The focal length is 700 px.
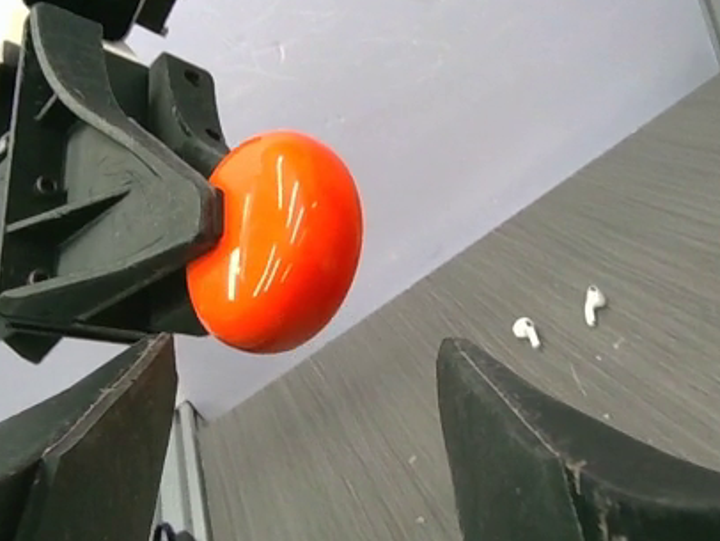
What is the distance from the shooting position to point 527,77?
0.74 metres

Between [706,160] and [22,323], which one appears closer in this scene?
[22,323]

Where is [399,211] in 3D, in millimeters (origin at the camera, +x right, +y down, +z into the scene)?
(41, -62, 743)

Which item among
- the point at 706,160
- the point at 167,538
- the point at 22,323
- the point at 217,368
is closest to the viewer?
the point at 22,323

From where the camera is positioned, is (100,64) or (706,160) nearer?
(100,64)

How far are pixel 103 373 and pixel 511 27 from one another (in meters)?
0.69

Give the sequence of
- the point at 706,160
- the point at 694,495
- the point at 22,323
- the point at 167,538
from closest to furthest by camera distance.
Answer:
the point at 694,495 → the point at 22,323 → the point at 167,538 → the point at 706,160

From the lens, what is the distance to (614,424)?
1.440 feet

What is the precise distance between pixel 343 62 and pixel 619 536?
659mm

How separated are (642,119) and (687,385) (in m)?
0.45

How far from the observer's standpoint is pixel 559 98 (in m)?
0.76

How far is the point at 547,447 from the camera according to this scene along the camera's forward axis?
0.09 meters

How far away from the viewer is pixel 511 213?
78.2 cm

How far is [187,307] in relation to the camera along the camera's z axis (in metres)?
0.20

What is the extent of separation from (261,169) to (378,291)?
2.051ft

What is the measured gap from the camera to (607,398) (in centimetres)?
45.8

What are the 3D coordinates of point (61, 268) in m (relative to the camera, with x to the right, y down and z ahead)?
(-0.083, 0.000, 0.189)

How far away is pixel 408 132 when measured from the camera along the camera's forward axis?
72.0 centimetres

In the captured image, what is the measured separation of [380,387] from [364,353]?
0.06 metres

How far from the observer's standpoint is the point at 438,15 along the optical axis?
0.69 metres

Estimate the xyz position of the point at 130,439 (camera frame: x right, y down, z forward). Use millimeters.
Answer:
(-38, 28, 113)

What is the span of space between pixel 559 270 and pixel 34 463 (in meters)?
0.56
